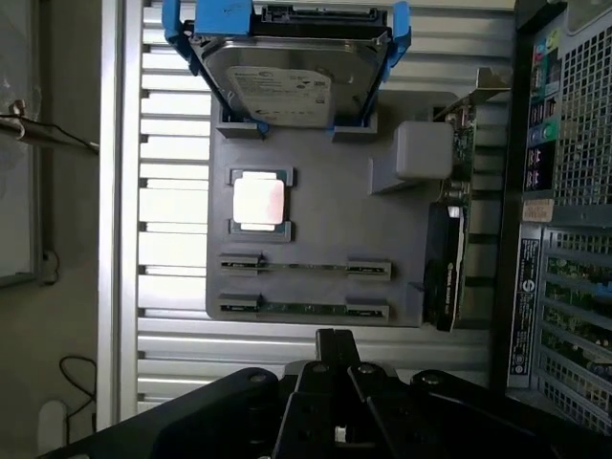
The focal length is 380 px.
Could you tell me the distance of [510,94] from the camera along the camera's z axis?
328 millimetres

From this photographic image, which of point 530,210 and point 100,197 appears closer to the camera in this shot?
point 530,210

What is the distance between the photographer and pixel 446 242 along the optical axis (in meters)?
0.260

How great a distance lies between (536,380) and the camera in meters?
0.315

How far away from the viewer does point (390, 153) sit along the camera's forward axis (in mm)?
251

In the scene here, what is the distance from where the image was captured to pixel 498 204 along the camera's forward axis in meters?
0.335

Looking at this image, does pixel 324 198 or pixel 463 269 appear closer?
pixel 463 269

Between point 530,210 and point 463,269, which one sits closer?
point 463,269

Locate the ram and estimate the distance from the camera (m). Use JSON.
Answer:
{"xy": [304, 309], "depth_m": 0.333}

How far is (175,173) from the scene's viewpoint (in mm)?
341

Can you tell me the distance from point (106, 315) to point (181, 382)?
93mm

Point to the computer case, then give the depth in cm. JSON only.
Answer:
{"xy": [574, 191], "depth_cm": 25.6}

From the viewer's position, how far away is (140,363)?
0.348 metres

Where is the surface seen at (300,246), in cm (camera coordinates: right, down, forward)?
(-0.4, 1.1, 33.2)

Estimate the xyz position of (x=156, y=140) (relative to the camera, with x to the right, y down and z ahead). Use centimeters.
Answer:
(-13.5, -8.5, 34.0)

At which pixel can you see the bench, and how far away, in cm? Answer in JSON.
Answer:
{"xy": [172, 367], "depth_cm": 34.7}

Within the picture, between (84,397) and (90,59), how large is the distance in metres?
1.082

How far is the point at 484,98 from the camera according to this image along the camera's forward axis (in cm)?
22.6

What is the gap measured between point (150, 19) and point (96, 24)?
1.059 metres

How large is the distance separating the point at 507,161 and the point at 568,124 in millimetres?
58
